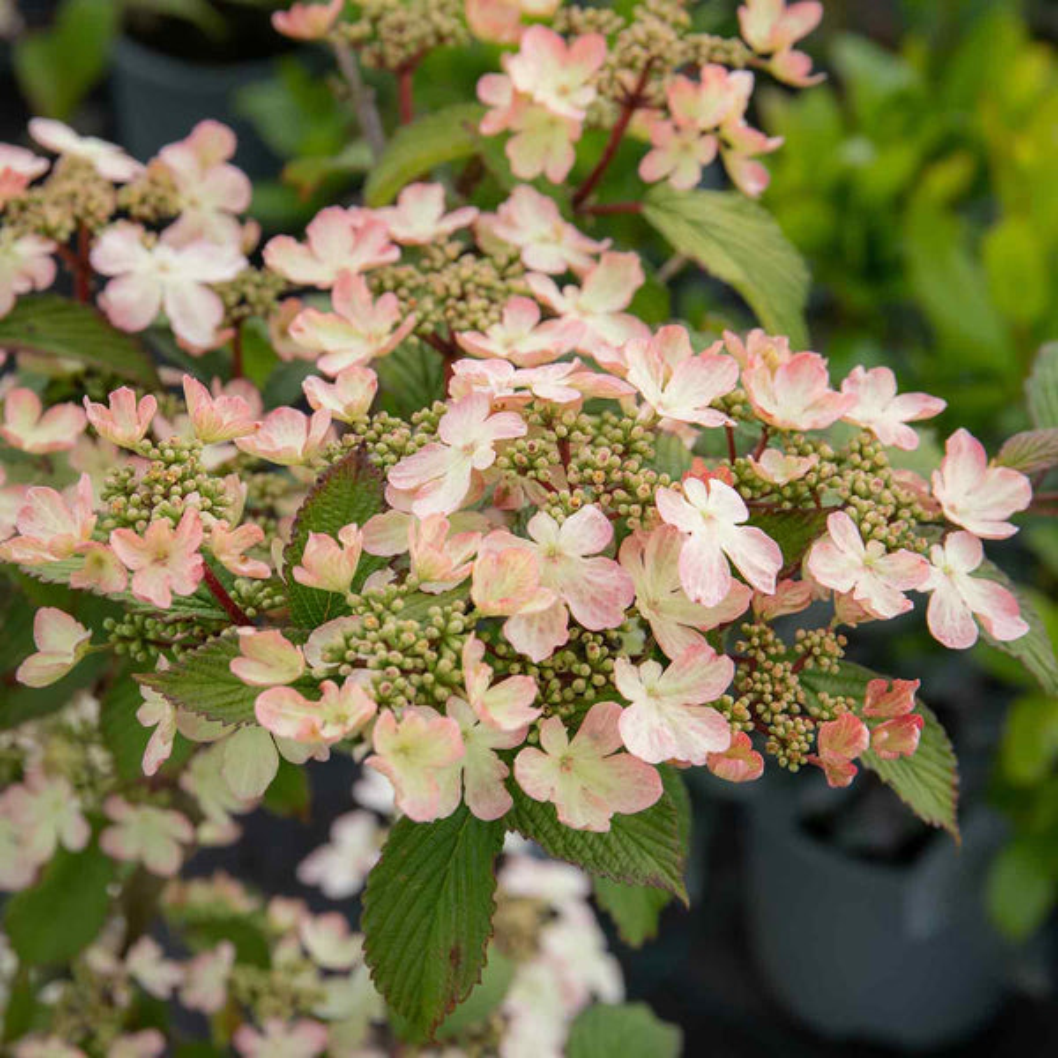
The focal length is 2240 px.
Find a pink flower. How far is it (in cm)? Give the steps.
Position in the image: (164, 281)
Edges: (92, 260), (223, 302)
Size in the image = √((223 - 92)² + (302 - 260)²) = 138 px
True size ≈ 4.1 cm
Distance = focal length × true size / size in the image = 2240 × 4.1 / 138 = 66.6 cm
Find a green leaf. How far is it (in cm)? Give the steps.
Position in the image: (431, 916)
Edges: (409, 1034), (461, 804)
Size in the image = √((461 - 409)² + (1034 - 804)²) = 236 px
True size ≈ 5.9 cm
Distance = focal length × true size / size in the image = 2240 × 5.9 / 236 = 56.0 cm
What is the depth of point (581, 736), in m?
0.540
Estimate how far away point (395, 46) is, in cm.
71.0
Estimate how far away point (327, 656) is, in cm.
52.9
